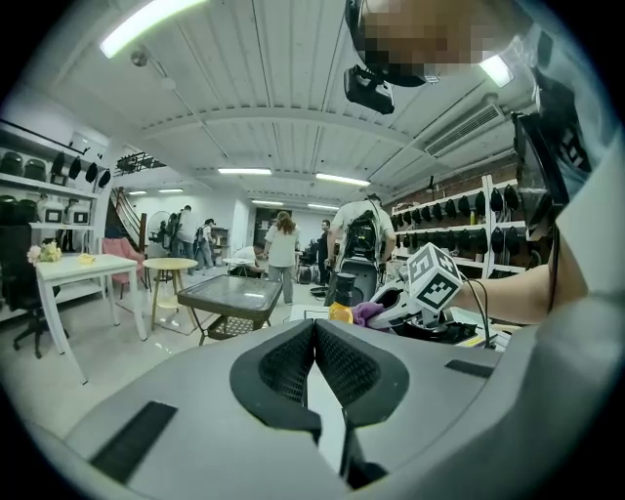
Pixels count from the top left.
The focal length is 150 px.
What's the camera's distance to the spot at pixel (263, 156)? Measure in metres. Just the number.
3.07
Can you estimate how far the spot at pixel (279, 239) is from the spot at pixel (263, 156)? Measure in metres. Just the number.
2.32
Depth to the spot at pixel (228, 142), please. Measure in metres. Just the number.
2.43
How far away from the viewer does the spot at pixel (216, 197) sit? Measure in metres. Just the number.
4.45
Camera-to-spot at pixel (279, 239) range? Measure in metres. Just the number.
2.15
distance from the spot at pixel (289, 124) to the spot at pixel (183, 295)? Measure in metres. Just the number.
2.70
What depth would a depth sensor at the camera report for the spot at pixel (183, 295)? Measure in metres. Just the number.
0.73
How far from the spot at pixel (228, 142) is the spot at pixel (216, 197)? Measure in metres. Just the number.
2.59
